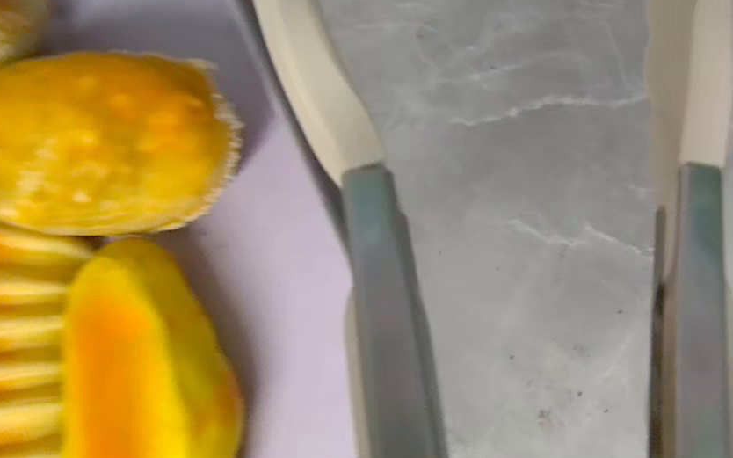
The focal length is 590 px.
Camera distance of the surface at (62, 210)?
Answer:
25.2 centimetres
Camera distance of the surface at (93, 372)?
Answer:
25.2 centimetres
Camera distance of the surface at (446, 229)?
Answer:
22.9 centimetres
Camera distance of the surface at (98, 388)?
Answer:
24.9 centimetres
